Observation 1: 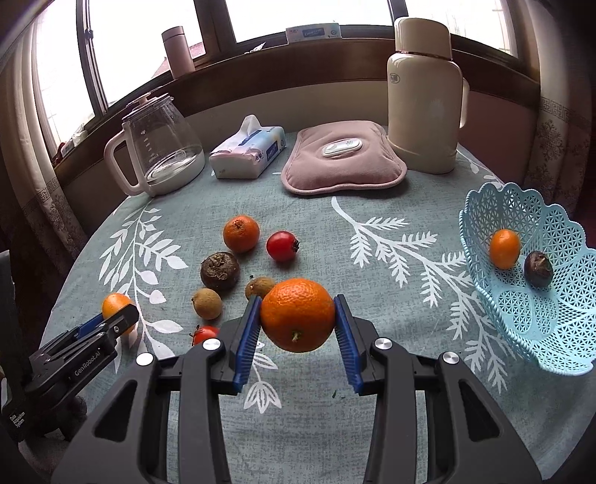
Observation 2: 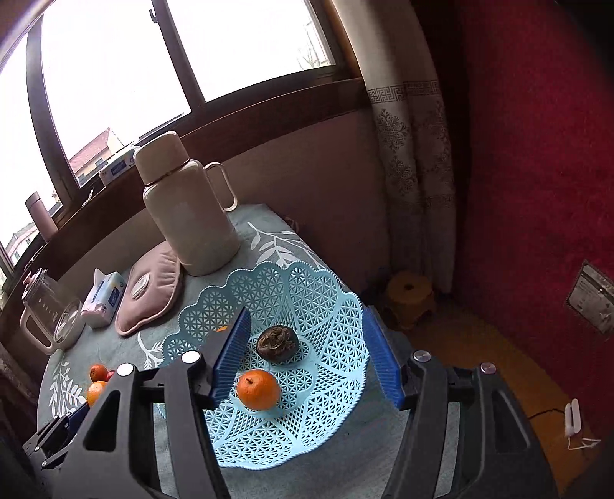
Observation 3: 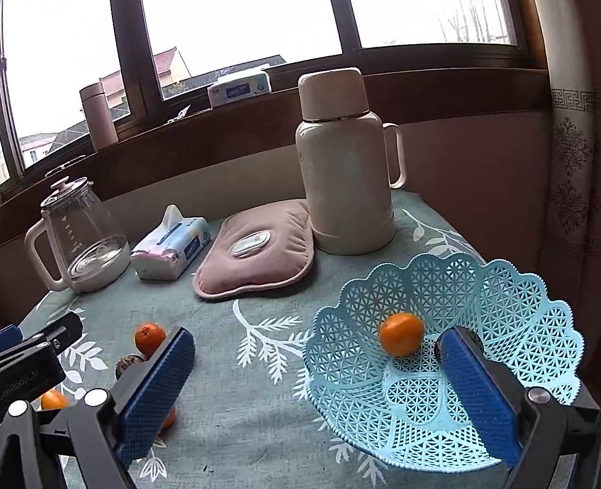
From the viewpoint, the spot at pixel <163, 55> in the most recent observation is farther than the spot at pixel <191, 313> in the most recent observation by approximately 0.28 meters.
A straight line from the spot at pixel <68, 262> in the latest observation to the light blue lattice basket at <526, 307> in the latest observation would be 0.69 meters long.
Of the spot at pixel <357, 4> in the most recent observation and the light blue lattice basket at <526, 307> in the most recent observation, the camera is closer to the light blue lattice basket at <526, 307> in the most recent observation.
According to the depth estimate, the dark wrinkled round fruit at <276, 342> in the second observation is 0.22 meters from the camera.
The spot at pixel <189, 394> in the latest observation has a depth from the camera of 0.28 meters.
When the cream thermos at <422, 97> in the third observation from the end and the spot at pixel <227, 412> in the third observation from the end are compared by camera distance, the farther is the cream thermos at <422, 97> in the third observation from the end.
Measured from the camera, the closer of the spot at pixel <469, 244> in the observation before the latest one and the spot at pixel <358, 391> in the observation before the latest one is the spot at pixel <358, 391> in the observation before the latest one.
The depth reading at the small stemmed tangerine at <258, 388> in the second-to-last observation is 0.16 meters.
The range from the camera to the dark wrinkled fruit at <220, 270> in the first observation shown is 0.20 meters.
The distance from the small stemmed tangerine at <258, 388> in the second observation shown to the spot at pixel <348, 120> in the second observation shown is 0.76 meters.
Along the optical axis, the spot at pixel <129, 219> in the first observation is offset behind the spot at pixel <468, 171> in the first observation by 0.07 meters.
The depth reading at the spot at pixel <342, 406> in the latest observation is 0.21 meters.
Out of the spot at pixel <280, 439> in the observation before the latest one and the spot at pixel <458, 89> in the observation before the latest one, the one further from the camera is the spot at pixel <458, 89> in the observation before the latest one.
